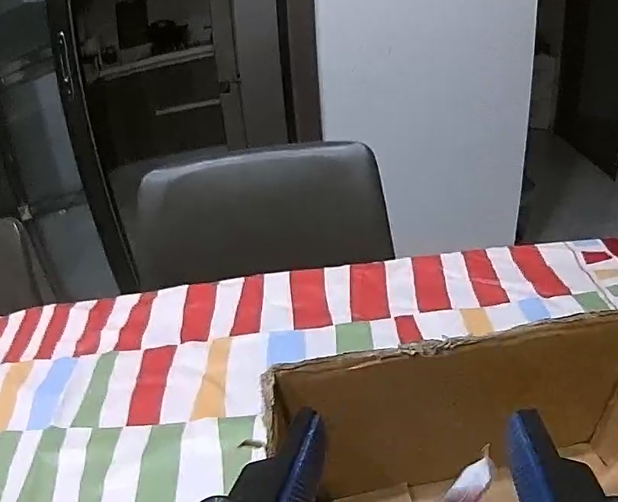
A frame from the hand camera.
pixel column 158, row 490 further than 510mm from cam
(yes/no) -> No.
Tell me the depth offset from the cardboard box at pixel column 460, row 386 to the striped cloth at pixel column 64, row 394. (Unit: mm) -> 206
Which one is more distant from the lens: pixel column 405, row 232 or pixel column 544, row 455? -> pixel column 405, row 232
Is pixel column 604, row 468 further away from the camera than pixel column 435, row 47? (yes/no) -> No.
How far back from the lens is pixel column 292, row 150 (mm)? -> 683
